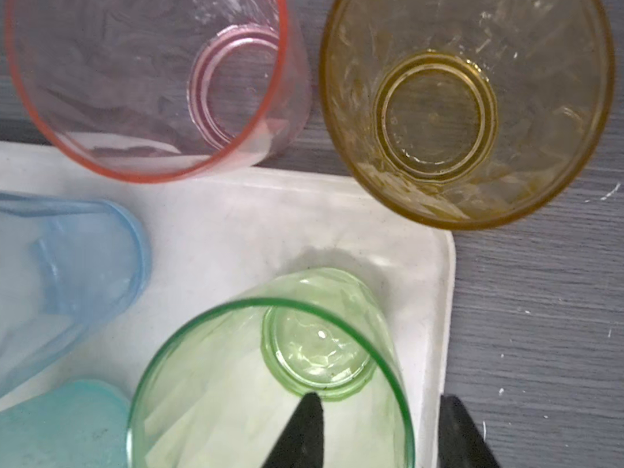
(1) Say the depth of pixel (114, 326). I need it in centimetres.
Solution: It's roughly 23.4 cm from the lens.
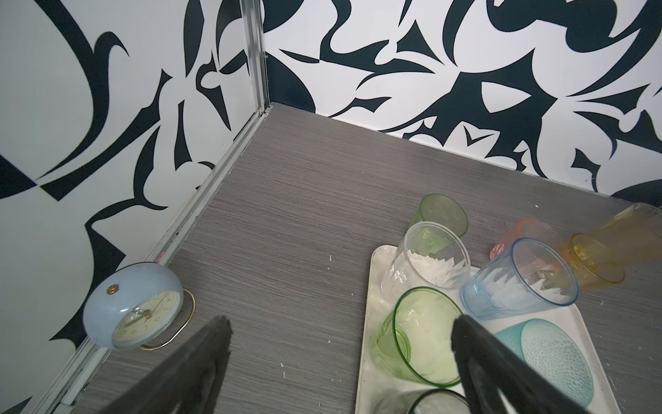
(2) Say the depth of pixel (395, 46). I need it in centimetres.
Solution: It's roughly 49.6 cm from the lens.
